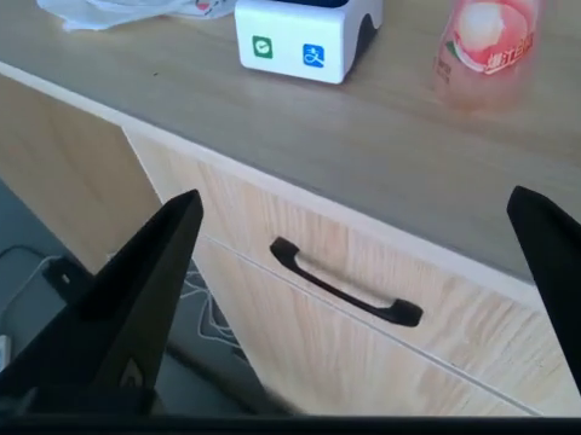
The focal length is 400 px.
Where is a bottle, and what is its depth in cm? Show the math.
Position in the image: (488, 41)
Endpoints: (439, 46), (532, 59)
Apparent size = √((532 − 439)² + (59 − 46)²) = 94 px
Physical size ≈ 6.4 cm
Depth = focal length × physical size ÷ apparent size = 400 × 6.4 ÷ 94 = 27.2 cm
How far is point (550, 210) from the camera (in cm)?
10.8
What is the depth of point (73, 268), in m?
1.373
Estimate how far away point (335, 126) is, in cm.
27.9
